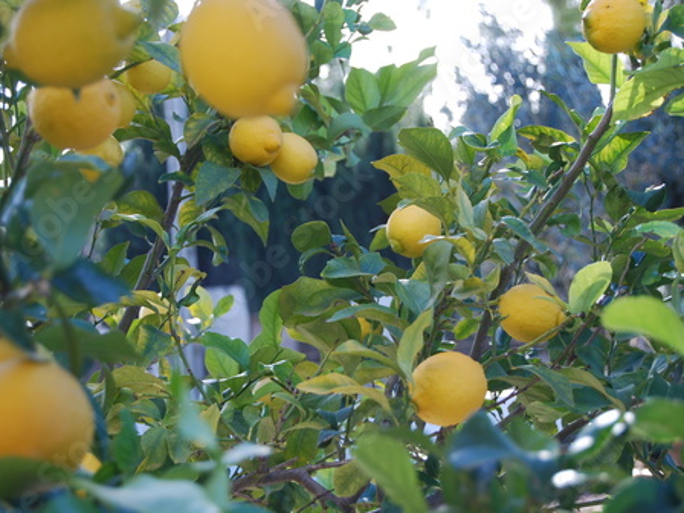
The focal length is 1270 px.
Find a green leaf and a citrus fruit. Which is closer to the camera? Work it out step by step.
Green leaf: at (90, 342), depth ≈ 79.9 cm
Citrus fruit: at (26, 416), depth ≈ 67.5 cm
Compare the depths: 67.5 < 79.9
Answer: citrus fruit
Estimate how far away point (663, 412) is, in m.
0.666
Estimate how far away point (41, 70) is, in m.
0.723
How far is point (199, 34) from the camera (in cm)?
73.6
